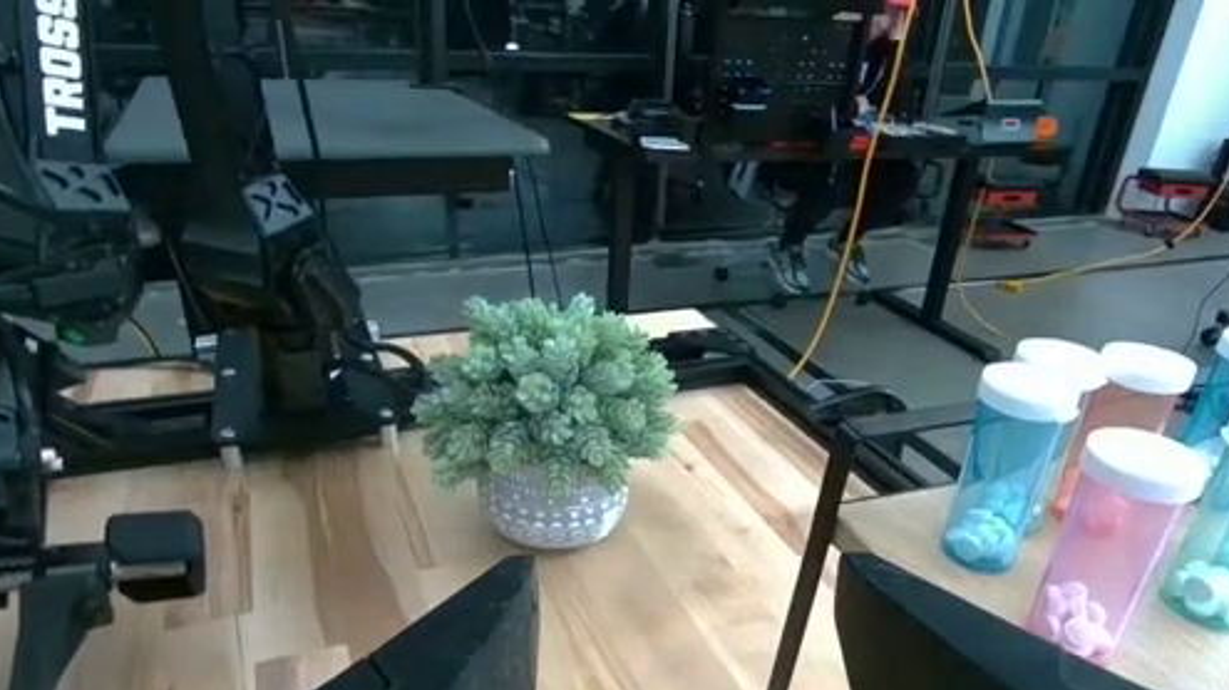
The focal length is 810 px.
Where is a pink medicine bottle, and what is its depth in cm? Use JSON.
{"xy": [1150, 373], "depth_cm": 24.6}
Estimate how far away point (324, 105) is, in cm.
110.5
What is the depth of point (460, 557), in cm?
48.0
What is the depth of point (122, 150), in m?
0.786
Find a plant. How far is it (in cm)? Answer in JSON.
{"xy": [544, 400], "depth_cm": 41.5}
